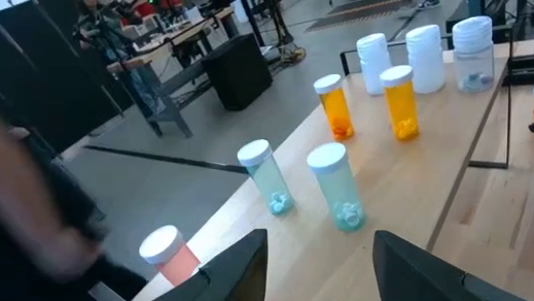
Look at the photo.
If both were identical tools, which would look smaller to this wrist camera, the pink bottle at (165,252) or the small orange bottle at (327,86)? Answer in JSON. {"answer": "the small orange bottle"}
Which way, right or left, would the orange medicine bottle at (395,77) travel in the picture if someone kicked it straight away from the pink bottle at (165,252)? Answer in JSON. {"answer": "right"}
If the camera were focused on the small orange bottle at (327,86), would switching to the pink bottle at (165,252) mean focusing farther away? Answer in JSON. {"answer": "no"}
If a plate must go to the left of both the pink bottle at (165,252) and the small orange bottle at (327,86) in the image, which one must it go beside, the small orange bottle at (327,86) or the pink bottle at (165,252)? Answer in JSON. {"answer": "the pink bottle"}
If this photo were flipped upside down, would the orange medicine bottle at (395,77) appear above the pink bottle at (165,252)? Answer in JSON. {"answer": "no"}
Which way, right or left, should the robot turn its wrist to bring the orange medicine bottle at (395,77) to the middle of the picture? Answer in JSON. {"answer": "right"}
